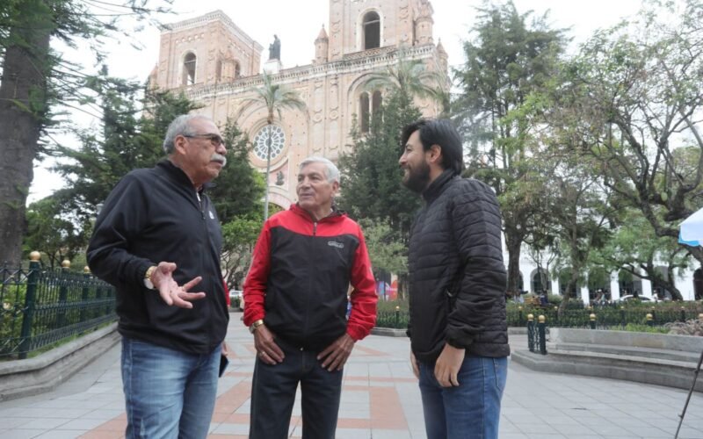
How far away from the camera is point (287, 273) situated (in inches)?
90.8

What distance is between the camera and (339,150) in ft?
109

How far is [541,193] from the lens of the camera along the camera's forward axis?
15.9 m

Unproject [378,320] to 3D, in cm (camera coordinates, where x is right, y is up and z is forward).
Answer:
(86, -323, 1462)

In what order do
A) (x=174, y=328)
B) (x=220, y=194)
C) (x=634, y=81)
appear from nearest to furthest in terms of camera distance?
(x=174, y=328) < (x=634, y=81) < (x=220, y=194)

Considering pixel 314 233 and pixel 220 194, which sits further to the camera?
pixel 220 194

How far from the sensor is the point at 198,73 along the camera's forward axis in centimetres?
4047

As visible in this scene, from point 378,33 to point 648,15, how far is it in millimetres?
29134

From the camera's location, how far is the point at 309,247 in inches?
93.0

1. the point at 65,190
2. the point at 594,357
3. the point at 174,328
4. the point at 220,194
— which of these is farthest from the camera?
the point at 220,194

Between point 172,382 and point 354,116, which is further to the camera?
point 354,116

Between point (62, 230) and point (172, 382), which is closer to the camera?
point (172, 382)

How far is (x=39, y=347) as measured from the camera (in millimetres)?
5637

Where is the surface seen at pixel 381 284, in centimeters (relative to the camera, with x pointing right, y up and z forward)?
(150, -320, 2258)

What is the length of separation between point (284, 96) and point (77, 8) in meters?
17.0

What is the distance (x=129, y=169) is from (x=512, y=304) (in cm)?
1514

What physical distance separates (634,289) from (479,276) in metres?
52.3

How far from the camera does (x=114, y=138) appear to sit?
11.0 m

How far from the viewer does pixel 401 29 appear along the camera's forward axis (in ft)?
110

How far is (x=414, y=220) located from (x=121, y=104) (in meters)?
8.23

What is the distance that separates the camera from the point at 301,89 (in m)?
36.1

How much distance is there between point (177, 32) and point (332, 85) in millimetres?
17363

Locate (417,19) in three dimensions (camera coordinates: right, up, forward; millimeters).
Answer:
(4804, 14475, 32969)
